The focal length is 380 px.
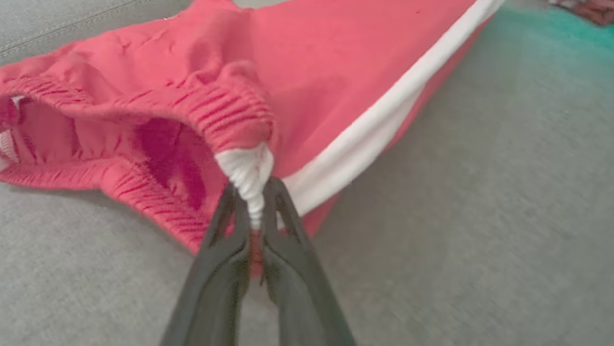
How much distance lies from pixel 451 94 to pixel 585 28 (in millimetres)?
146

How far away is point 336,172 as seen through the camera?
140 millimetres

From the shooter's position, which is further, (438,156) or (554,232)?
(438,156)

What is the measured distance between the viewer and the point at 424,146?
8.06 inches

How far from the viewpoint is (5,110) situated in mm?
158

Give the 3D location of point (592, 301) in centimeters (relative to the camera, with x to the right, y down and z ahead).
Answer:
(11.2, 5.0, 16.2)

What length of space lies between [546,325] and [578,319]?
0.014 meters

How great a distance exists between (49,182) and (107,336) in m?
0.086

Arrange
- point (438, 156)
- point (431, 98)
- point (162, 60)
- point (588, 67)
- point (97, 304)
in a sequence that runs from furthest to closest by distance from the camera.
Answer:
point (588, 67)
point (431, 98)
point (438, 156)
point (162, 60)
point (97, 304)

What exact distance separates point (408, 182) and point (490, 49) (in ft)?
0.457

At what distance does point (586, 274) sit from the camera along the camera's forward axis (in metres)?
0.168

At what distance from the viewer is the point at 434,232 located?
0.567ft

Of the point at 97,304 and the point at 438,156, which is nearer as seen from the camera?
the point at 97,304

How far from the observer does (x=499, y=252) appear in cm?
17.0

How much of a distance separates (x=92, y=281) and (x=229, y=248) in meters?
0.105

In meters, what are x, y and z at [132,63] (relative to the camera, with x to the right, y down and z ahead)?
(-0.079, -0.050, 0.161)

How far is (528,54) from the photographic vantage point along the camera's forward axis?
26.4cm

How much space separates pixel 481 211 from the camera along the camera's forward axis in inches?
7.17

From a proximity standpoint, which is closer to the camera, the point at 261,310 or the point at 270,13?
the point at 261,310

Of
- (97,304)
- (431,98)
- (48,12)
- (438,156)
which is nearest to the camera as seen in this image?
(97,304)

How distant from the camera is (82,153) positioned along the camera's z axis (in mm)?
165

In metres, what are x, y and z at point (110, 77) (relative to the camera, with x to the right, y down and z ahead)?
(-0.086, -0.042, 0.154)

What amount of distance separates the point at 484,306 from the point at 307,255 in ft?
0.353
